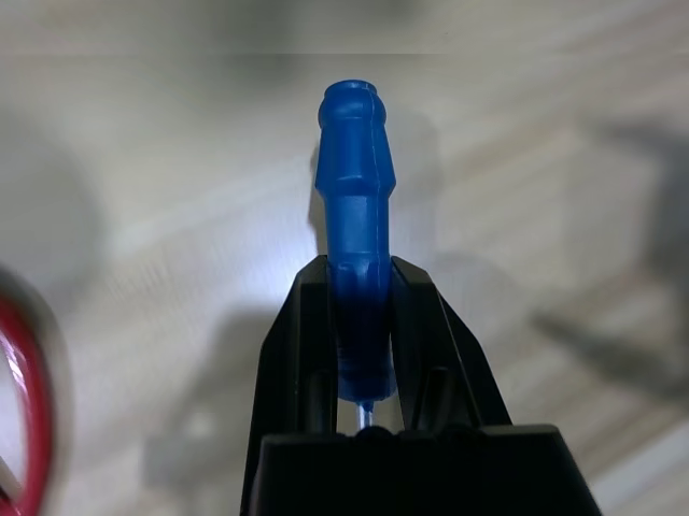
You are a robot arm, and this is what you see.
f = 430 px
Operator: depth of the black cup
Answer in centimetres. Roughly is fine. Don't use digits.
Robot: not in view
